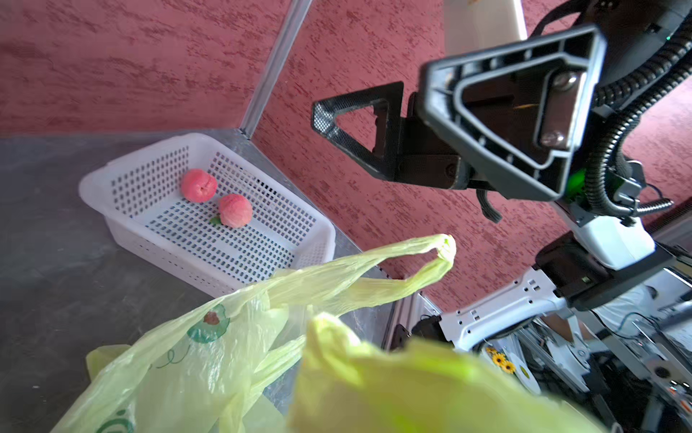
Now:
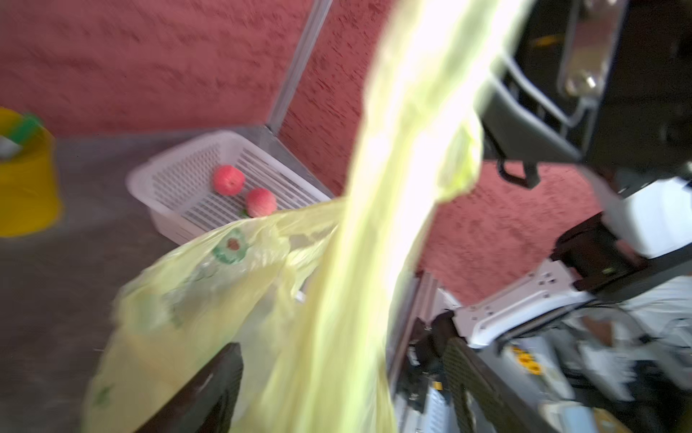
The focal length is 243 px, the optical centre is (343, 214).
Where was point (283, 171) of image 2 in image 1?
[260, 176]
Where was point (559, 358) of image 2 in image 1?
[525, 355]
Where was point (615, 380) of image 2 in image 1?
[577, 372]
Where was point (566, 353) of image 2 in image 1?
[534, 350]
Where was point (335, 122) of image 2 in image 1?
hidden
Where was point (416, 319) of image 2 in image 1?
[398, 326]
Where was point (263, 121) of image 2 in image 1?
[237, 124]
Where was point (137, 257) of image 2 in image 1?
[90, 273]
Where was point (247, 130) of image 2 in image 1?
[219, 132]
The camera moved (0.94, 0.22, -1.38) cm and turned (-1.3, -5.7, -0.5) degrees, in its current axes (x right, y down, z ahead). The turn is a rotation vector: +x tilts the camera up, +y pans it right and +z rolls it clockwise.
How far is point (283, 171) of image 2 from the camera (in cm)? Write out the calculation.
Same point in image 1: (260, 176)
Lens distortion: small
Corrected for the turn = (260, 176) rotated by (1.3, 5.7, 0.5) degrees = (286, 171)
Shift in x = 286 - 283 = 3 px, too small to triangulate
Estimated depth ≈ 55.5 cm
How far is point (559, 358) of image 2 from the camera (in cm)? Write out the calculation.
Same point in image 1: (525, 355)
Lens distortion: small, but non-square pixels can throw off triangulation
Estimated depth ≈ 98.7 cm
